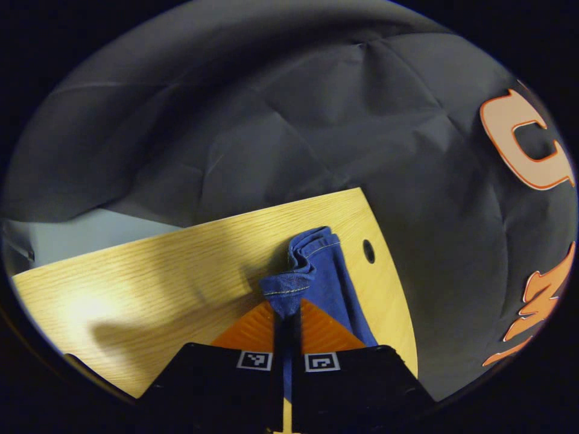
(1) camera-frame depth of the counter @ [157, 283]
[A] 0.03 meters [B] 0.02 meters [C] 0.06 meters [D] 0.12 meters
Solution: [D] 0.12 meters
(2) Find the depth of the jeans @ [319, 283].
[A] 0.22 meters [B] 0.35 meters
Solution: [A] 0.22 meters
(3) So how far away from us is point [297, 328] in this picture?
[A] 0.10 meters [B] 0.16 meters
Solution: [A] 0.10 meters
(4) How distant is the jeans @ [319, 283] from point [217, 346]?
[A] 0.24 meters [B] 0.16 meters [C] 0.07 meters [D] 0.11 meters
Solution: [B] 0.16 meters
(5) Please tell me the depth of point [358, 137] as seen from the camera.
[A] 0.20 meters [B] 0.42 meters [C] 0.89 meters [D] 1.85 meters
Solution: [B] 0.42 meters
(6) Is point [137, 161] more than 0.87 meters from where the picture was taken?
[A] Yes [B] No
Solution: [B] No
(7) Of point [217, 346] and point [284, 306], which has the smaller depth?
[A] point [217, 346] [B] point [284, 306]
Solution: [A] point [217, 346]
